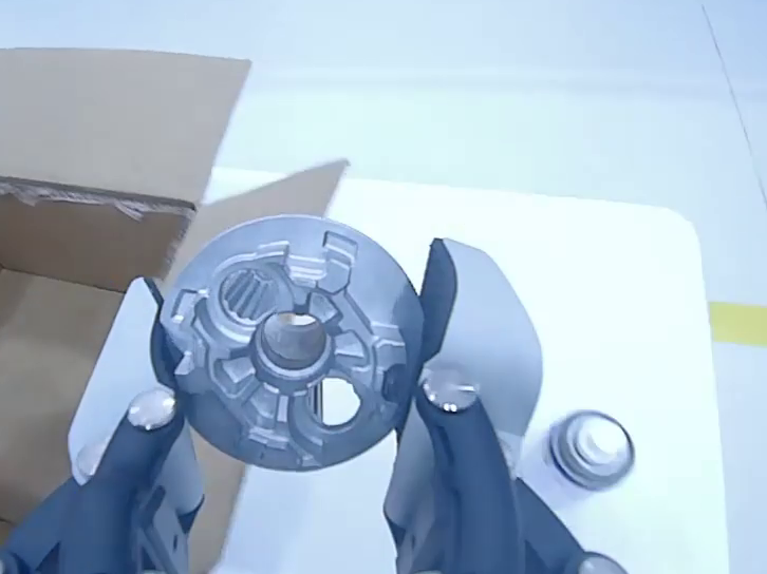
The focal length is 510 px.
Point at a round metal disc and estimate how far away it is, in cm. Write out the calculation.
Location: (290, 302)
Endpoints: (267, 218), (328, 465)
Size in pixels = sqrt((328 - 267)^2 + (465 - 218)^2) = 254 px
True size ≈ 5.5 cm
Distance = focal length * true size / size in pixels = 510 * 5.5 / 254 = 11.0 cm
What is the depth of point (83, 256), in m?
0.447
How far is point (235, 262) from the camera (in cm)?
11.1
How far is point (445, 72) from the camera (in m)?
1.482
